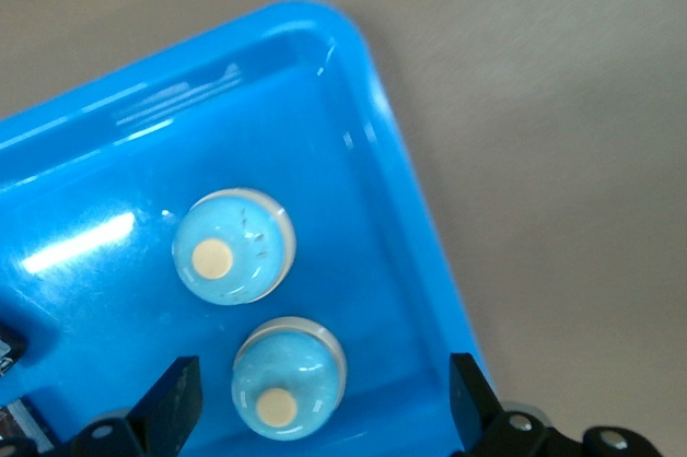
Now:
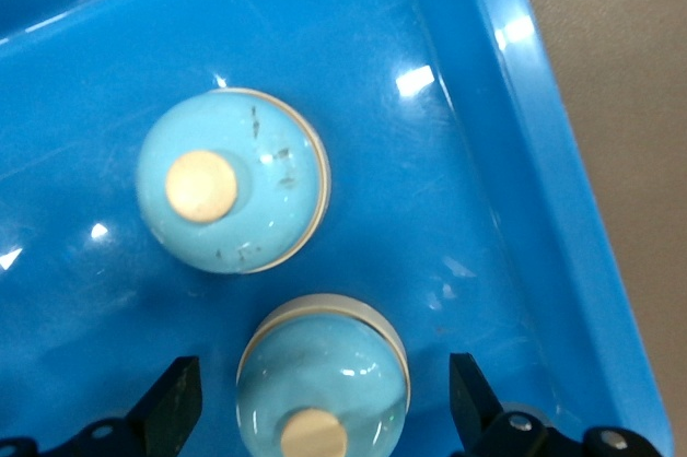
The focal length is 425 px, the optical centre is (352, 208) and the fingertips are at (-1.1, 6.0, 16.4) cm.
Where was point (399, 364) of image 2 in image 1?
[336, 362]
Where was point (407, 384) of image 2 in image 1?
[344, 375]
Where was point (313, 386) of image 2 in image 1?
[278, 375]
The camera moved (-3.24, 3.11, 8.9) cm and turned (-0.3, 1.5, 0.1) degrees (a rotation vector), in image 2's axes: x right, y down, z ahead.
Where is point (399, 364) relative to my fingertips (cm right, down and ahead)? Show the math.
Match in image 1: (336, 362)
Lens distortion: small
With the camera's turn undone = (336, 362) rotated by (0.3, -1.5, -0.1) degrees = (325, 360)
Shift in x = 325 − 399 = -74 px
Pixels from centre = 325 − 352 = -27 px
Depth = (focal length × move right − pixels from centre × move ahead) / shift = (425 × (-3.24) − (-27) × 8.9) / (-74) = (-1377 − (-240.3)) / (-74) = -1136.7 / (-74) = 15.4 cm
Right of the camera = (x − centre x) × depth / focal length = (399 − 352) × 15.4 / 425 = 1.7 cm
Down from the camera = (y − centre y) × depth / focal length = (364 − 208) × 15.4 / 425 = 5.7 cm
Offset = (right, down, depth) − fingertips = (1.7, 5.7, 15.4) − (-1.1, 6.0, 16.4) = (2.8, -0.3, -1.0) cm
Would the fingertips close on that exact spot? maybe
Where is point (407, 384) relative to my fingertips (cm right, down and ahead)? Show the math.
Match in image 1: (344, 375)
Lens distortion: small
With the camera's turn undone = (344, 375) rotated by (0.3, -1.5, -0.1) degrees = (333, 373)
Shift in x = 333 − 407 = -74 px
Pixels from centre = 333 − 352 = -19 px
Depth = (focal length × move right − pixels from centre × move ahead) / shift = (425 × (-3.24) − (-19) × 8.9) / (-74) = (-1377 − (-169.1)) / (-74) = -1207.9 / (-74) = 16.3 cm
Right of the camera = (x − centre x) × depth / focal length = (407 − 352) × 16.3 / 425 = 2.1 cm
Down from the camera = (y − centre y) × depth / focal length = (384 − 208) × 16.3 / 425 = 6.8 cm
Offset = (right, down, depth) − fingertips = (2.1, 6.8, 16.3) − (-1.1, 6.0, 16.4) = (3.2, 0.8, -0.1) cm
Would the fingertips close on that exact spot? maybe
